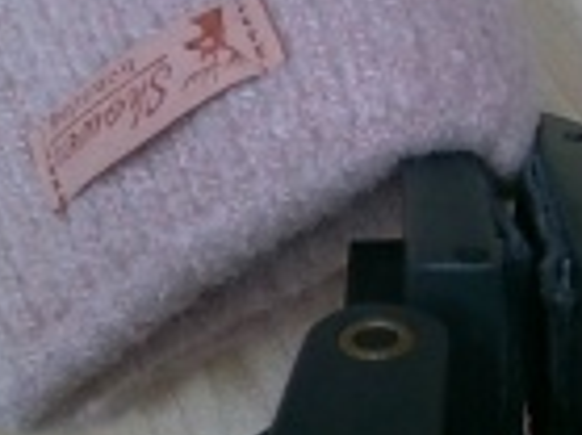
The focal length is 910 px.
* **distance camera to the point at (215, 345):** 144 mm
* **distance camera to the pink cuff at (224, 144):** 101 mm
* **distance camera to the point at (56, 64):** 109 mm
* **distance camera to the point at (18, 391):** 129 mm
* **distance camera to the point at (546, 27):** 140 mm
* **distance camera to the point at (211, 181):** 101 mm
